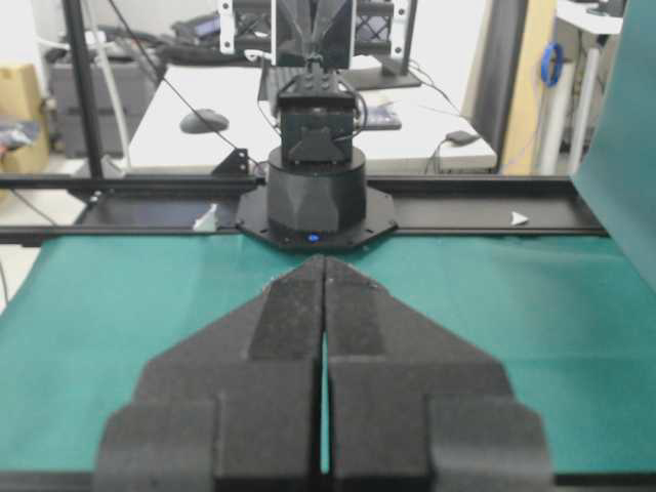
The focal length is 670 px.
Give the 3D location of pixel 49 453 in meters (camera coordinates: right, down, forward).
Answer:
(-0.208, 0.150, 0.505)

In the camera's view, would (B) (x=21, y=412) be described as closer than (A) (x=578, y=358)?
Yes

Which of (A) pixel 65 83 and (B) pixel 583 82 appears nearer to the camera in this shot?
(B) pixel 583 82

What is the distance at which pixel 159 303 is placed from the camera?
2.254ft

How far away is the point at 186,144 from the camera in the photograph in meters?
1.13

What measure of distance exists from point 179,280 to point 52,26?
3015 mm

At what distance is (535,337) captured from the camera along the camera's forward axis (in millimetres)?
646

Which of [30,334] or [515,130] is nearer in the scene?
[30,334]

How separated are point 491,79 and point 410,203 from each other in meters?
1.02

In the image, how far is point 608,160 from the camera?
800mm

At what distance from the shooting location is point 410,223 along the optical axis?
2.823ft

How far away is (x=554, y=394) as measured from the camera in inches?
22.66

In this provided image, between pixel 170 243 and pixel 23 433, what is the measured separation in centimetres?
32.2

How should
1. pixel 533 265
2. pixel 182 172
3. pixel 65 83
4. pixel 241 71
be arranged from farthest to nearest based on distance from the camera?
1. pixel 65 83
2. pixel 241 71
3. pixel 182 172
4. pixel 533 265

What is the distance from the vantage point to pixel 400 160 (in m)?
1.10

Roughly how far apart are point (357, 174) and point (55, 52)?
9.489ft

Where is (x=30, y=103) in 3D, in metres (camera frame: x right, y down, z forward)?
(-1.400, -0.729, 3.173)

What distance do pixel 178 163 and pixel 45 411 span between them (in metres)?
0.57

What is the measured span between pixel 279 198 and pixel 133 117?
2.67m

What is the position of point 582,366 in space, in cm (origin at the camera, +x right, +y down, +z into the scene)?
(23.7, 10.1, 60.9)

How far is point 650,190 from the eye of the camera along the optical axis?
0.70 metres

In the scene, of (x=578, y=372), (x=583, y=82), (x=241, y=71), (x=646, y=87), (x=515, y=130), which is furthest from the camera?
(x=583, y=82)

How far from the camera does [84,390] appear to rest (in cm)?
56.9
